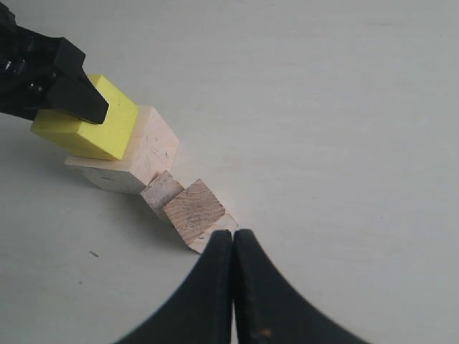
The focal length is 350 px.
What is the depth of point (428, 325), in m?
0.299
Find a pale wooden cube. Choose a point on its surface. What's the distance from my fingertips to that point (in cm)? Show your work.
Where the fingertips would meet: pixel (233, 257), depth ~ 12.0 cm
Pale wooden cube: pixel (150, 153), depth ~ 38.3 cm
Ahead = object depth - fingertip depth = 38.3 - 12.0 = 26.3 cm
Right of the fingertips ~ -8.5 cm
Down from the fingertips ~ -3.8 cm
Distance = sqrt(ahead**2 + right**2 + down**2) = sqrt(26.3**2 + (-8.5)**2 + (-3.8)**2) = 27.9 cm
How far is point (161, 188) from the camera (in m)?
0.375
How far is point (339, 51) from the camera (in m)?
0.447
